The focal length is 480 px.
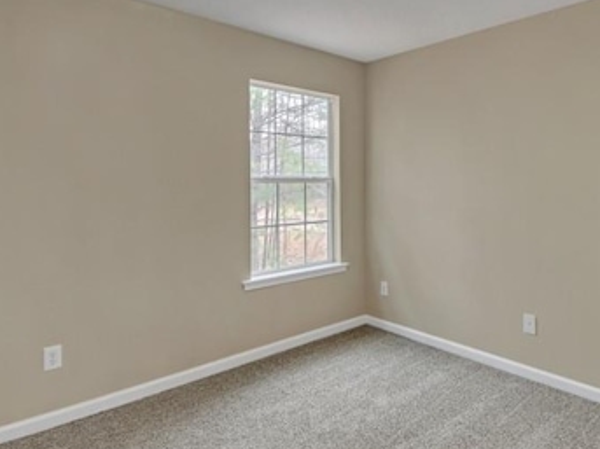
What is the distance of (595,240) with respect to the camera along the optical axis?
2.63m

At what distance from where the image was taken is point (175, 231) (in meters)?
3.30

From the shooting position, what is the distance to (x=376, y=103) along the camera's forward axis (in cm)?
410

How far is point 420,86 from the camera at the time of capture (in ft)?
12.1

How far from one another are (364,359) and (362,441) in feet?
3.53

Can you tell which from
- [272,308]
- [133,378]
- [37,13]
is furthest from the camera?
[272,308]

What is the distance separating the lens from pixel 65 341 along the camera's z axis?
298cm

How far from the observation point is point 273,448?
2552 millimetres

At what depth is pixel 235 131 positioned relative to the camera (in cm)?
348

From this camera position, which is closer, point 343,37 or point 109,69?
point 109,69

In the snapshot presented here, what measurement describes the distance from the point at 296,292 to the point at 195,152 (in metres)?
1.36

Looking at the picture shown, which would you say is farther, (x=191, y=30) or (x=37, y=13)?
(x=191, y=30)

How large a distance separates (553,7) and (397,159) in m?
1.69

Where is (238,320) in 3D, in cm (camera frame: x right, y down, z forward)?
(-40, 67, 363)

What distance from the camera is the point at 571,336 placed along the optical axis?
2818mm

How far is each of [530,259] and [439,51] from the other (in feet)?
5.63

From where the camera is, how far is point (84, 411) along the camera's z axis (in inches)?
119

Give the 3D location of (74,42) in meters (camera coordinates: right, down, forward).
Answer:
(-1.24, -1.04, 2.84)

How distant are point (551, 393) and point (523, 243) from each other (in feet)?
3.06

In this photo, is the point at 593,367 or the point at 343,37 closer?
the point at 593,367

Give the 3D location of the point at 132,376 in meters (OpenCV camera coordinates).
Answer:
(-0.97, 0.89, 3.21)

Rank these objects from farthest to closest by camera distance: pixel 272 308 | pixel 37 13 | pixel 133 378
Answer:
pixel 272 308 > pixel 133 378 > pixel 37 13

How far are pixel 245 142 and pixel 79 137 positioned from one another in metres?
1.06
